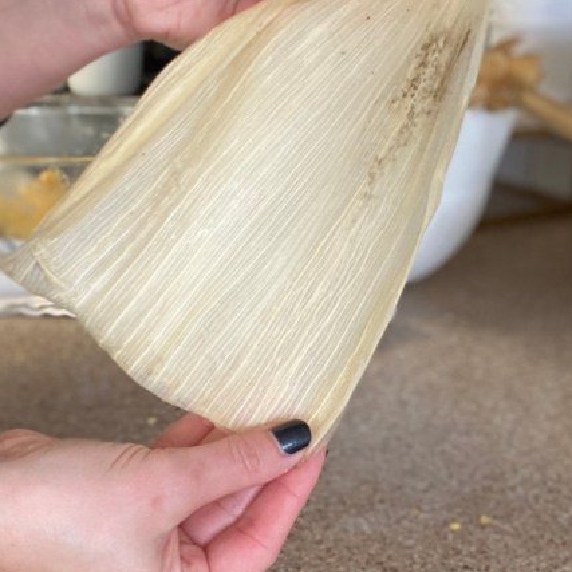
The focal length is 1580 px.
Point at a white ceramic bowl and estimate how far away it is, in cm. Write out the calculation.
Position in the image: (464, 188)
Edges: (411, 281), (501, 109)
Size in pixels = sqrt((501 - 411)**2 + (281 - 109)**2) = 194 px
True size ~ 13.4 cm
Distance = focal length * true size / size in pixels = 1580 * 13.4 / 194 = 109.1 cm
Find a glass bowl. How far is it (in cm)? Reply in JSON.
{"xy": [22, 162], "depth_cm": 108.5}
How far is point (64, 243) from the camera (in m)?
0.729
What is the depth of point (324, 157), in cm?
73.0
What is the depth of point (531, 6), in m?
1.302
